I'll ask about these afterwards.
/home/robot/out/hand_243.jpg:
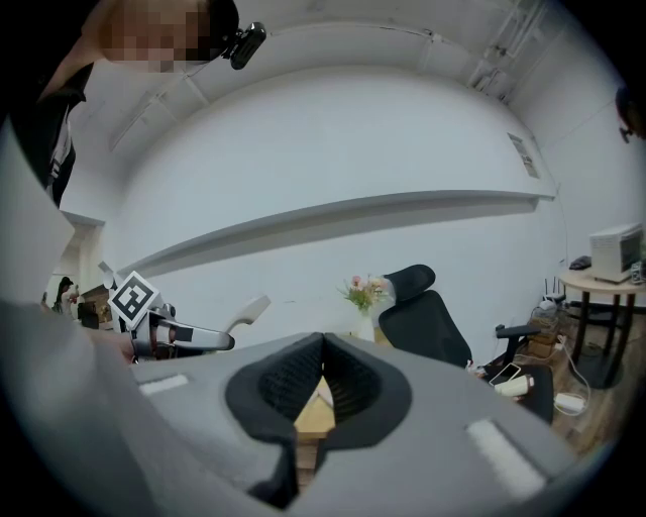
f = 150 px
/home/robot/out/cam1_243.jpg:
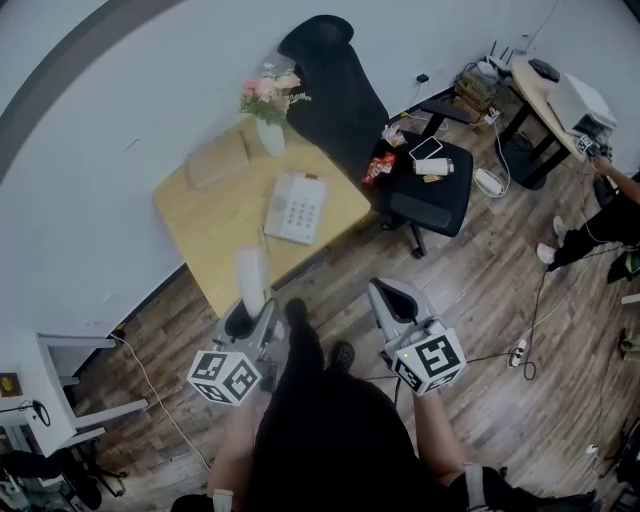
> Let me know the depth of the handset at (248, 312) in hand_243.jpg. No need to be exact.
9 inches.
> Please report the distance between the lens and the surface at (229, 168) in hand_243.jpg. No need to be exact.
33 inches.
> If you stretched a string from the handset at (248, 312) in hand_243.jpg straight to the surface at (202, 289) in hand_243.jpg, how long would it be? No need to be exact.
44 inches.
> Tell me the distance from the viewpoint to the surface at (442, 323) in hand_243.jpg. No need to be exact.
29 inches.
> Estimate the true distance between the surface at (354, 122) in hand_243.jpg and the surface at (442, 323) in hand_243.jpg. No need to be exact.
56 inches.
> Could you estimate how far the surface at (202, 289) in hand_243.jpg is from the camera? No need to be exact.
39 inches.
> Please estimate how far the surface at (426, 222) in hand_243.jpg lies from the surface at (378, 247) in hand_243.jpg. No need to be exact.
16 inches.
